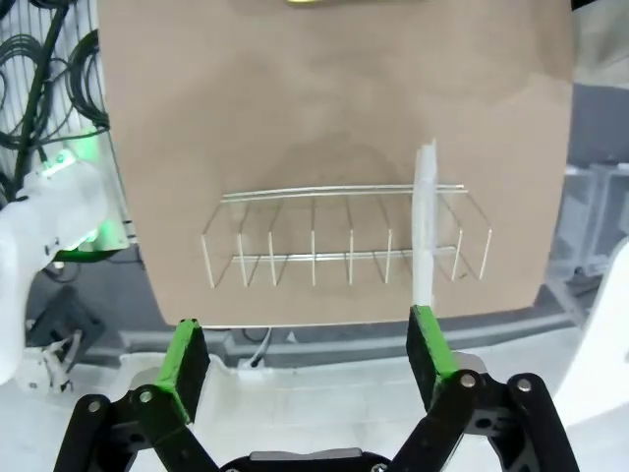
foreground pick, pixel (x=360, y=135) vs pixel (x=249, y=321) = Pixel (x=360, y=135)
lens-to-pixel (x=147, y=187) distance = 0.428 m
distance from pixel (x=147, y=187) to pixel (x=219, y=134) = 0.123 m
pixel (x=272, y=118) distance to camera = 0.388 m
range to pixel (x=219, y=134) = 0.396 m
distance camera to pixel (x=204, y=208) = 0.440 m
pixel (x=46, y=36) range from camera = 0.413 m
3D dist pixel (x=249, y=321) to pixel (x=272, y=118) = 0.295 m
